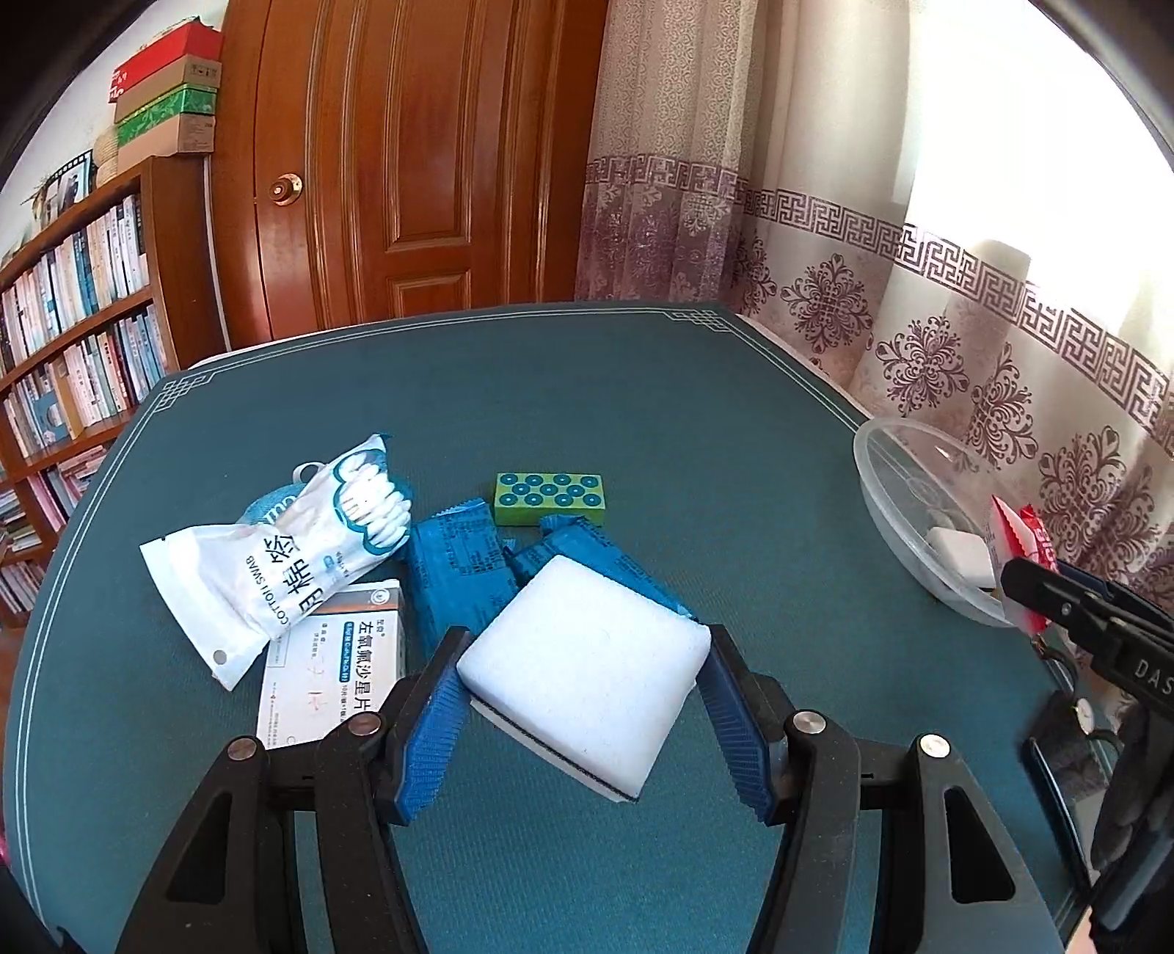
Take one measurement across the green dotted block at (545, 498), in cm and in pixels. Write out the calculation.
Real size ≈ 6.1 cm
Endpoints: (494, 498), (604, 498)
Size in the image = 604 - 494 = 110 px
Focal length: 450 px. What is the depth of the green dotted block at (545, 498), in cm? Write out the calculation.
Distance = focal length * real size / size in the image = 450 * 6.1 / 110 = 25.0 cm
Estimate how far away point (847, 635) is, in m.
0.213
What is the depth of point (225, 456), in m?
0.267
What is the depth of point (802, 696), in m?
0.187
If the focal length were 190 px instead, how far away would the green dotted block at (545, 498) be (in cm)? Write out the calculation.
Distance = focal length * real size / size in the image = 190 * 6.1 / 110 = 10.5 cm
